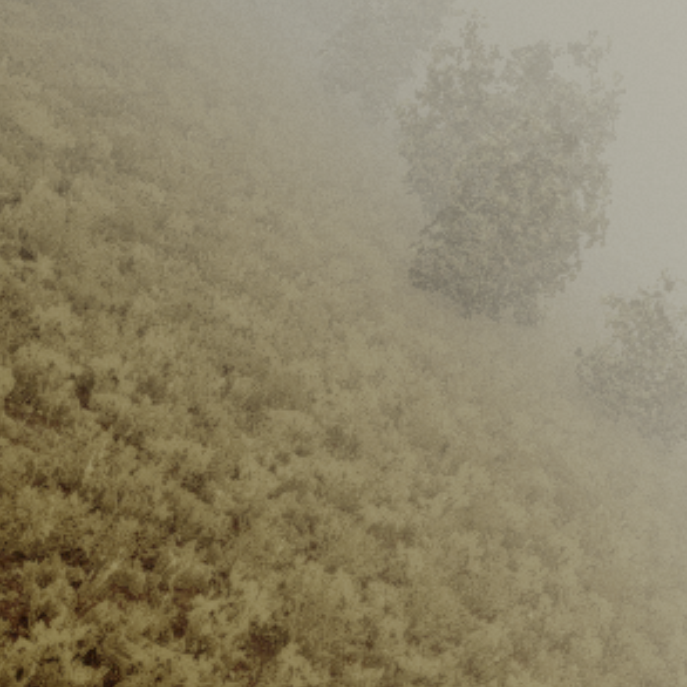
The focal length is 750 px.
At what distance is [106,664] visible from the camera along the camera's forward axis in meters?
5.62

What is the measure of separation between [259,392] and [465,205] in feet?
33.5

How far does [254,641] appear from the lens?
6.62 m

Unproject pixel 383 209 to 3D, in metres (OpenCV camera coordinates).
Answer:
(1.33, -3.67, 22.82)

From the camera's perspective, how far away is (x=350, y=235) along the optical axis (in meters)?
18.0

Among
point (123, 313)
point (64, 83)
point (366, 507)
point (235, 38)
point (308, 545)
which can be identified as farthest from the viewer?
point (235, 38)

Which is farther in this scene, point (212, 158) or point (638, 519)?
point (212, 158)

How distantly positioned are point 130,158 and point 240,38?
20424mm

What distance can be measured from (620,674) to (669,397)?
470 inches

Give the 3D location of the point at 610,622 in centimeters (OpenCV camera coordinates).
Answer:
(383, 400, 985)

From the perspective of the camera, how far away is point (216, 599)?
6678 mm

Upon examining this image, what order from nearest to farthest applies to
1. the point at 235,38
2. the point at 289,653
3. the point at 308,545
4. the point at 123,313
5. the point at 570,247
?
1. the point at 289,653
2. the point at 308,545
3. the point at 123,313
4. the point at 570,247
5. the point at 235,38

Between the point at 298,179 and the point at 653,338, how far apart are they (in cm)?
1012

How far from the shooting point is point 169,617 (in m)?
6.00

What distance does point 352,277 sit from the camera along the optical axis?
55.0 feet

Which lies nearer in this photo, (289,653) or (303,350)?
(289,653)

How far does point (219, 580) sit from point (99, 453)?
1.48 meters

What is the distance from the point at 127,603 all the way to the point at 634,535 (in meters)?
10.2

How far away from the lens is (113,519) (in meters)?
6.78

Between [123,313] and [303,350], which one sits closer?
[123,313]

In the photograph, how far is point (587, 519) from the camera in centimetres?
1209

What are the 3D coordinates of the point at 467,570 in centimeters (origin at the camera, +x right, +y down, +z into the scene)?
(167, 306, 964)
